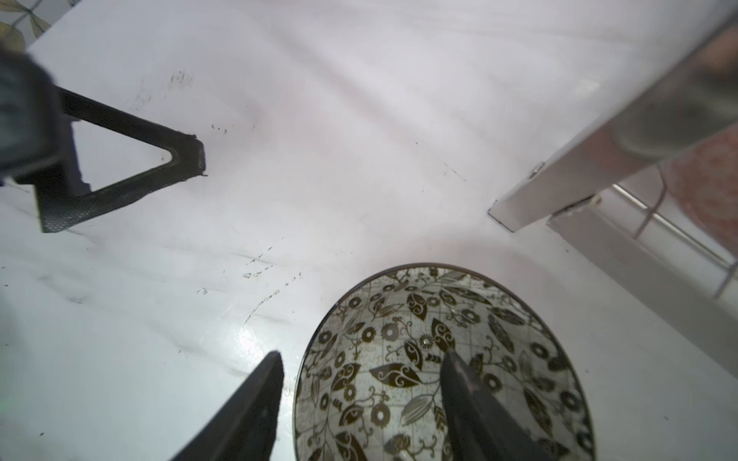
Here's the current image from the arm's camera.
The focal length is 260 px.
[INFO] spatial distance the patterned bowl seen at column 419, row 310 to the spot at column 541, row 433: 7.0 cm
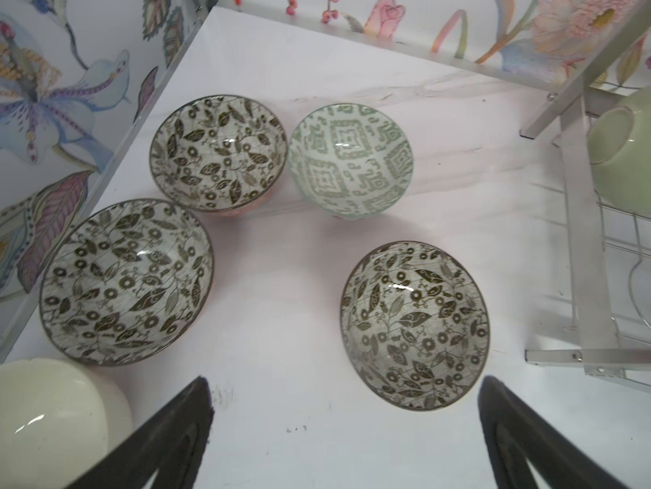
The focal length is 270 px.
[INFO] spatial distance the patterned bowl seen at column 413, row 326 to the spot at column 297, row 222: 14.9 cm
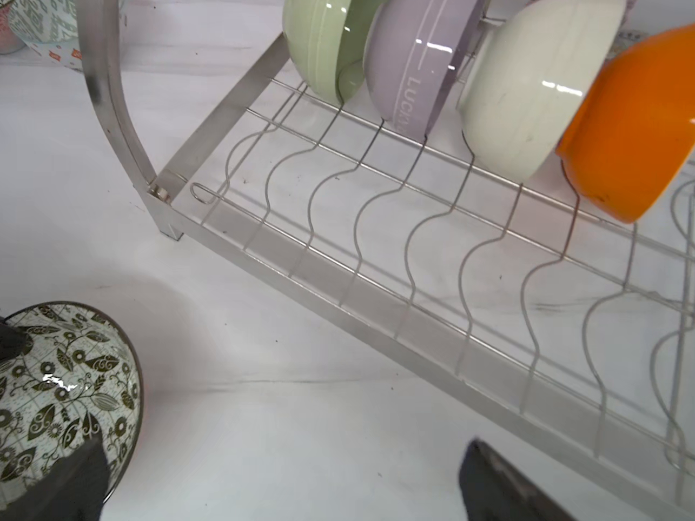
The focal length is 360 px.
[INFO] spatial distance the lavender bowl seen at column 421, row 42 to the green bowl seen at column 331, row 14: 6.3 cm
